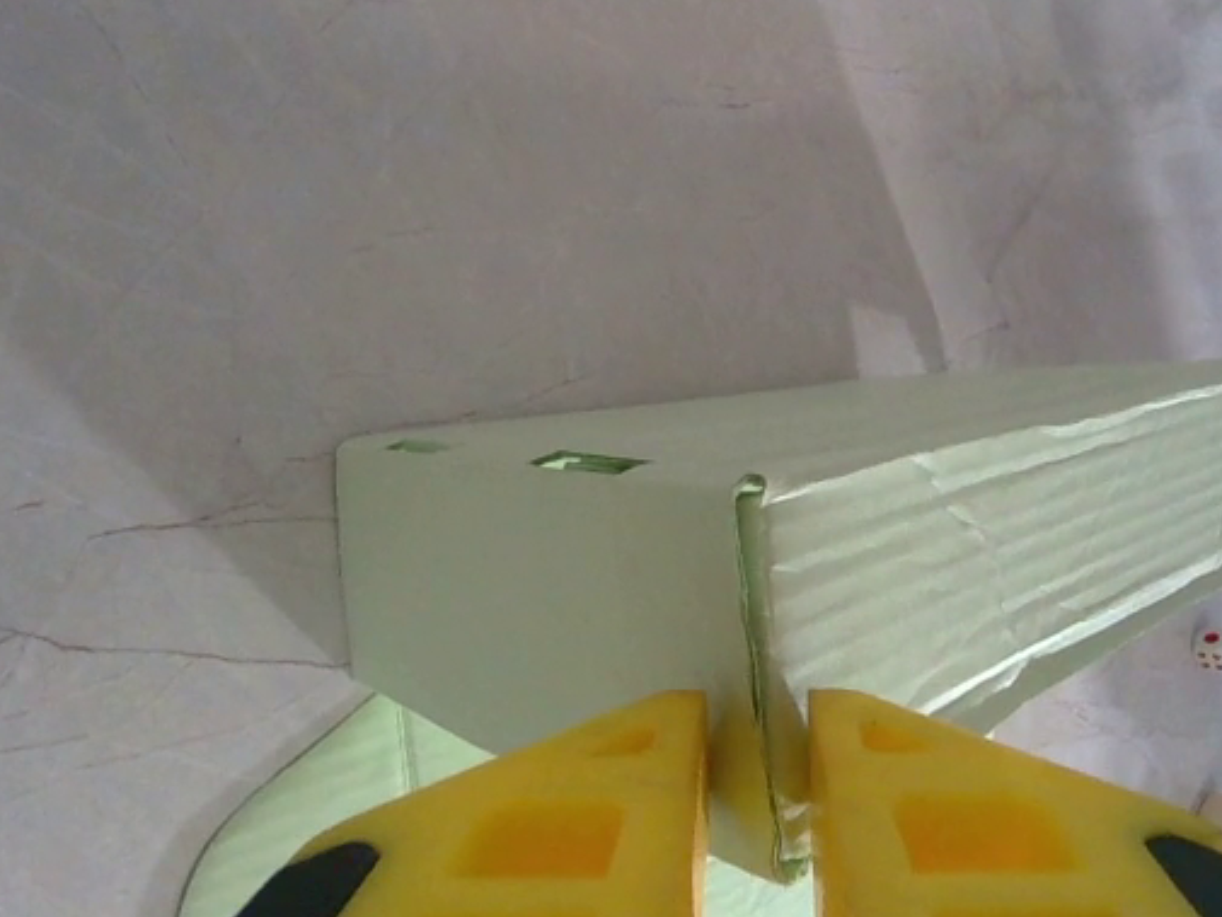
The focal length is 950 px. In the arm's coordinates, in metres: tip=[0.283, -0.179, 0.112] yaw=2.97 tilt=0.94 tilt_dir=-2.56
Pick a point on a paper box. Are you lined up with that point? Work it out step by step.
Paper box: pixel (954, 523)
Where the gripper would land, going straight down: (557, 696)
Offset right in the image ≈ 0.028 m
Offset up in the image ≈ 0.021 m
Image right, in the arm's axes = (cos(yaw), sin(yaw)) = (cos(2.97), sin(2.97)) = (-0.985, 0.171)
Image up, in the arm's axes = (-sin(yaw), cos(yaw)) = (-0.171, -0.985)
Move = offset right × image right + offset up × image up = 0.028 × (-0.985, 0.171) + 0.021 × (-0.171, -0.985) = (-0.031, -0.016) m
Target = tip + move = (0.283, -0.179) + (-0.031, -0.016) = (0.252, -0.195) m
Distance to move = √((-0.031)² + (-0.016)²) = 0.035 m
Lined up (within 0.02 m)? 0.035 ≥ 0.02, so no
